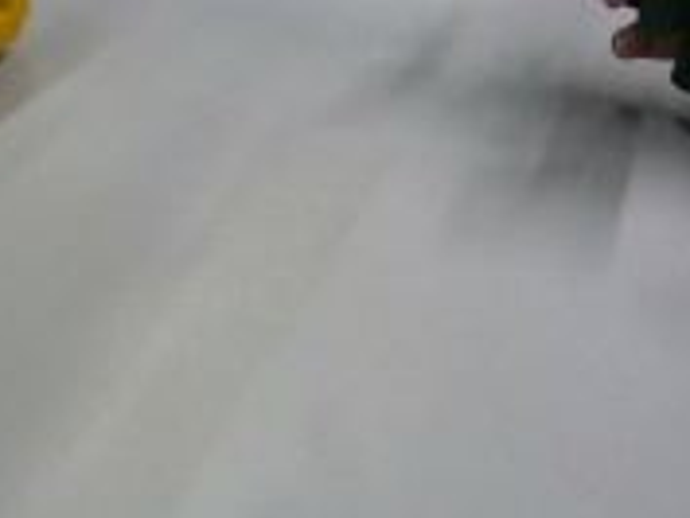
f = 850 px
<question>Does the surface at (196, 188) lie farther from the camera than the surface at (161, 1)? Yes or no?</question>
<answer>No.</answer>
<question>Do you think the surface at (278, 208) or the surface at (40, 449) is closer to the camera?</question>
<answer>surface at (40, 449)</answer>
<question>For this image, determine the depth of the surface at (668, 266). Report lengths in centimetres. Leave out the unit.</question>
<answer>37.9</answer>
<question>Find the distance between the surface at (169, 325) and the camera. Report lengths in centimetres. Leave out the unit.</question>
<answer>27.4</answer>
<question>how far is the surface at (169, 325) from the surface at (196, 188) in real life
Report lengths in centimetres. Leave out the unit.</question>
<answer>7.6</answer>
